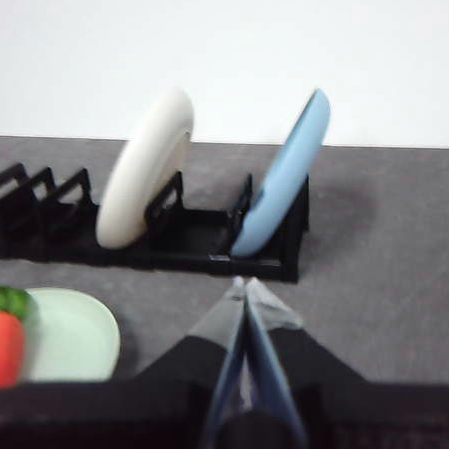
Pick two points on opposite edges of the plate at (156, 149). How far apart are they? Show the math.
Real size ≈ 17.9 cm
Edge pixels: (101, 245), (188, 97)
Apparent size = √((188 − 101)² + (245 − 97)²) = 172 px
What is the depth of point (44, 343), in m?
0.418
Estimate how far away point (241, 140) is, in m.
0.833
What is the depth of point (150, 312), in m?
0.449
